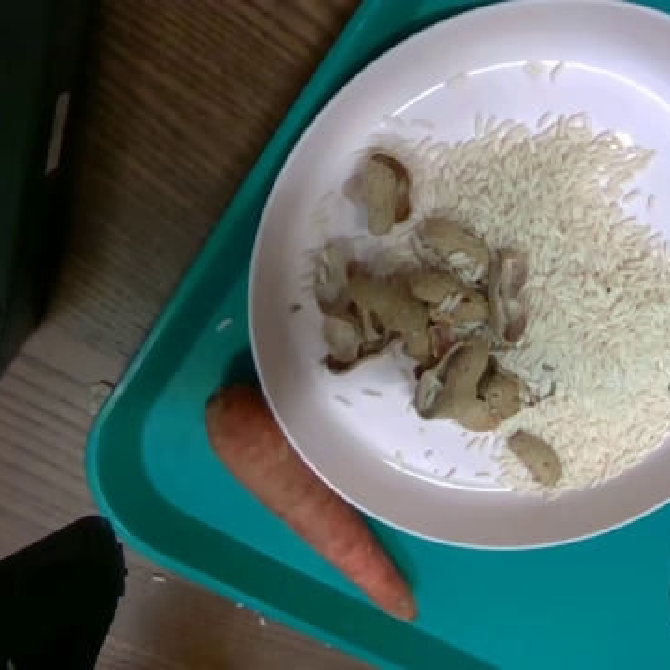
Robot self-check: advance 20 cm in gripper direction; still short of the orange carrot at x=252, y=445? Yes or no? No
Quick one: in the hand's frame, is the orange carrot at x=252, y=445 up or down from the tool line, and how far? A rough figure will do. 5 cm down
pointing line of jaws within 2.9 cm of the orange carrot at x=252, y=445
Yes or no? No
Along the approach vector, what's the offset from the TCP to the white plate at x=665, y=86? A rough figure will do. 13 cm
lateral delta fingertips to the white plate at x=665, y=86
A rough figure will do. 8 cm to the right
